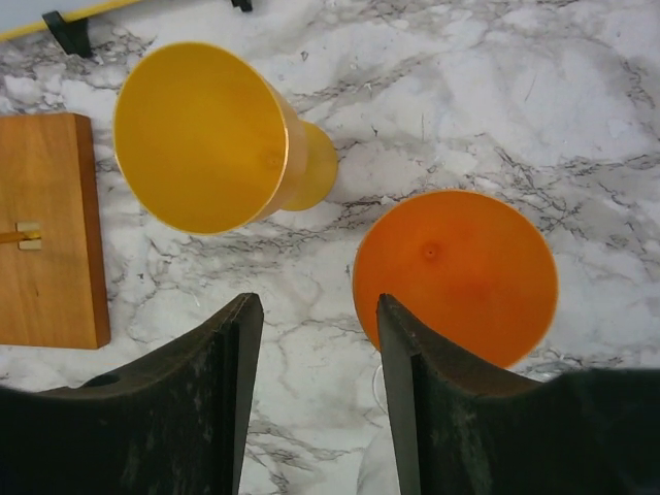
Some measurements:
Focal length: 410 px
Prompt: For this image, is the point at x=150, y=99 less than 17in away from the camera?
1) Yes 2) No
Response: 1) Yes

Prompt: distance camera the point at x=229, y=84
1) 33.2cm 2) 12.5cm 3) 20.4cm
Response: 3) 20.4cm

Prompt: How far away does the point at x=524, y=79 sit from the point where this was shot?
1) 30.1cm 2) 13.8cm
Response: 1) 30.1cm

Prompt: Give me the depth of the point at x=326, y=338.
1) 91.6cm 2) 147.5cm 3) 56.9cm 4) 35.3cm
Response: 4) 35.3cm

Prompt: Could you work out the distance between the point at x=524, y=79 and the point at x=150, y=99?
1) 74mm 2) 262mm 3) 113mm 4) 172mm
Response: 2) 262mm

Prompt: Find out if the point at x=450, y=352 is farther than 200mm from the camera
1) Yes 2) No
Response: 2) No

